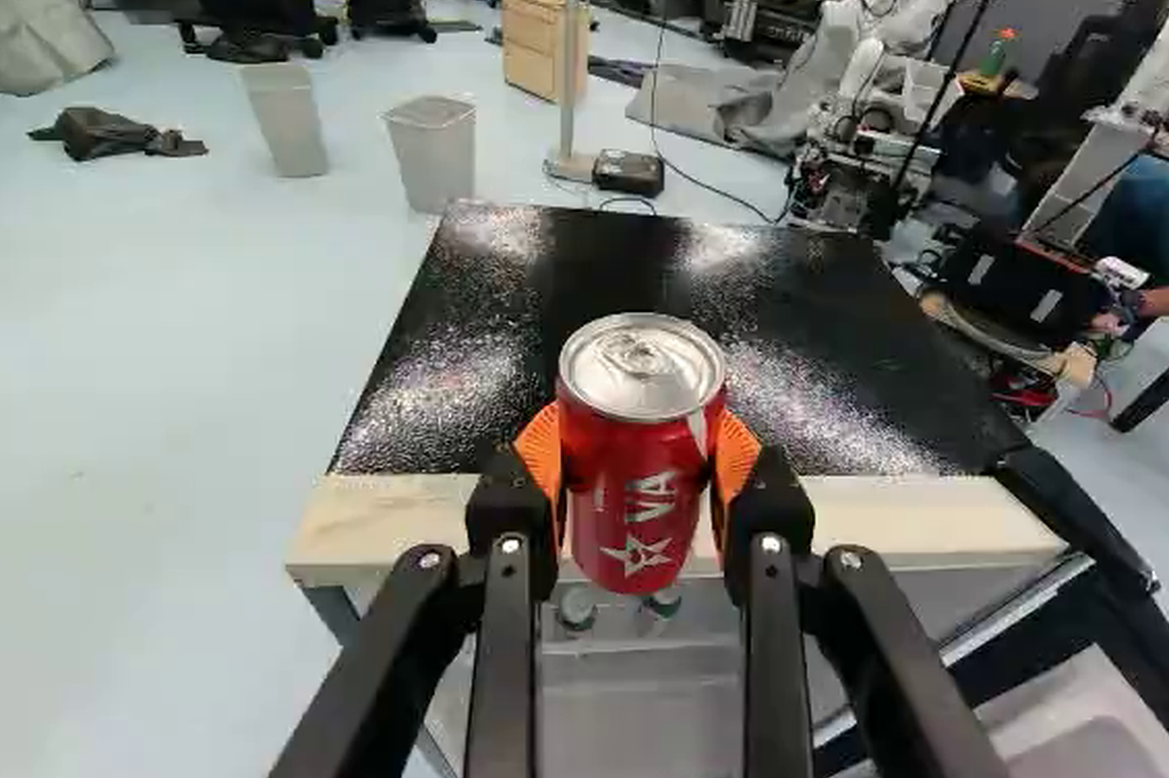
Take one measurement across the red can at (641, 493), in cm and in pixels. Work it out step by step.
Real span ≈ 12.2 cm
Endpoints: (641, 313), (641, 592)
Span in pixels = 592 - 313 = 279 px
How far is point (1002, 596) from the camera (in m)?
0.345
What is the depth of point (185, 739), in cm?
73.8
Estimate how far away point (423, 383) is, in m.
0.329
